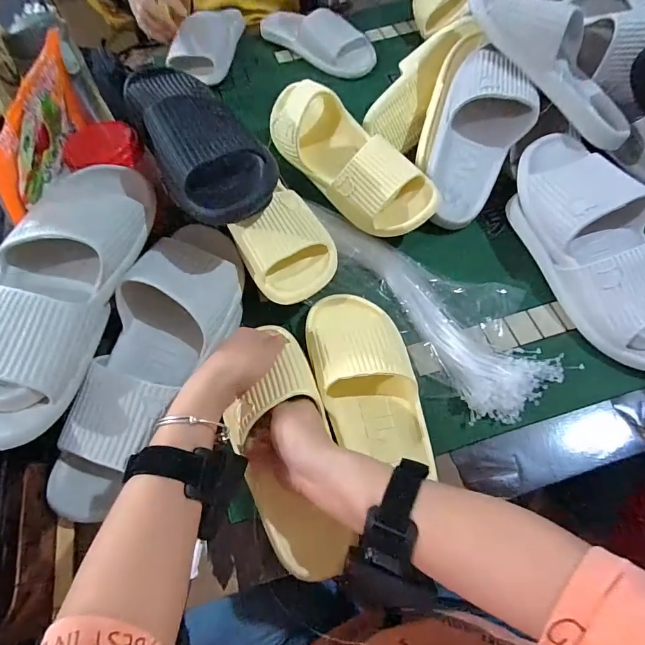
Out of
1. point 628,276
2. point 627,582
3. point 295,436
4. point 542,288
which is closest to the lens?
point 627,582

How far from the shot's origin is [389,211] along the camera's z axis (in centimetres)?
50.1

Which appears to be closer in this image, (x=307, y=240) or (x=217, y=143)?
(x=217, y=143)

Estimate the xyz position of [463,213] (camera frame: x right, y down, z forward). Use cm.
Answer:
(18.7, -14.4, 51.5)

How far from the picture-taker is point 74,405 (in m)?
0.374

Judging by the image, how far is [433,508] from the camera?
0.272m

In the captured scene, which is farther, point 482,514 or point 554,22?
point 554,22

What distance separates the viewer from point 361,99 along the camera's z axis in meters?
0.700

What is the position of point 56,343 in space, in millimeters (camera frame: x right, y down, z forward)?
(-235, 18, 341)

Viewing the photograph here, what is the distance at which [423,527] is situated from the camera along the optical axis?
26.8cm

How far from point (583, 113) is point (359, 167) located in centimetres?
29.3

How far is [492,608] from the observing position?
24.8cm

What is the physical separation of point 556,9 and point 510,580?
58.0 cm

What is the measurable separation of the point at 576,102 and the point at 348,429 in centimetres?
49.9

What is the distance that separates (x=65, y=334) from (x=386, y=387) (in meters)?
0.310

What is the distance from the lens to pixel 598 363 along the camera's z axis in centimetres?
42.7

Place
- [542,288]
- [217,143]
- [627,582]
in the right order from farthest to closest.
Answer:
[542,288] → [217,143] → [627,582]

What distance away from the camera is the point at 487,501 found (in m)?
0.264

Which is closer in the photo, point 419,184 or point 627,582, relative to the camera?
point 627,582

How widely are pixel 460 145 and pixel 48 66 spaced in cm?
47.5

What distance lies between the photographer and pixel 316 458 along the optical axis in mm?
301

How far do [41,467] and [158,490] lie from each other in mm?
202

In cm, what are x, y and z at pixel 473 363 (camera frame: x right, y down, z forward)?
(16.3, 4.5, 42.0)
